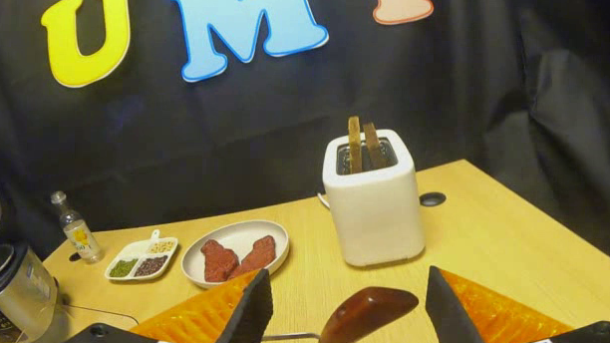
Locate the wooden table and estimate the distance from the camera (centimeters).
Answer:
(555, 265), 29.0 centimeters

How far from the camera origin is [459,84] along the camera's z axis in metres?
0.700

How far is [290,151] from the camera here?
757 mm

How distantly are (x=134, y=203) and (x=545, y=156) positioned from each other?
1.096m

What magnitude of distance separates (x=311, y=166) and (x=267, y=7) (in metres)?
0.443

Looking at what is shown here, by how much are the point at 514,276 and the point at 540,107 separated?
0.571 meters

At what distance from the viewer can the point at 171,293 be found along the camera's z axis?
1.547ft

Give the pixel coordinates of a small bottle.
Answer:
(76, 237)

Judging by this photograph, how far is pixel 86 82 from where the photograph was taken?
0.662 metres

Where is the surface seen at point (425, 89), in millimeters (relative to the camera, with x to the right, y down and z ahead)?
(288, -223, 708)

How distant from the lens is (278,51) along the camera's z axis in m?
0.683

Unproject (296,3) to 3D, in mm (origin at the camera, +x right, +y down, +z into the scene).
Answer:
(-32, -437, 646)

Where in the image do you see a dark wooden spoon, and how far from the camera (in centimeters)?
(347, 334), 14.1 centimeters

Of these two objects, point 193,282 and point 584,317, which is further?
point 193,282

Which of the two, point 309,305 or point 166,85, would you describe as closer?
point 309,305

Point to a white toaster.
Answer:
[372, 200]

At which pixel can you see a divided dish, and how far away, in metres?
(138,262), 0.568 metres

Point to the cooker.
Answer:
(2, 290)

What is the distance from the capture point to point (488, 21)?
619 millimetres

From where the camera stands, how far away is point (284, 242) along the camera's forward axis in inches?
21.29

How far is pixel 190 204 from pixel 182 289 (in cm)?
35.6

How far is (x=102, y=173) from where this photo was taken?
759 millimetres

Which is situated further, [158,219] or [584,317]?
[158,219]
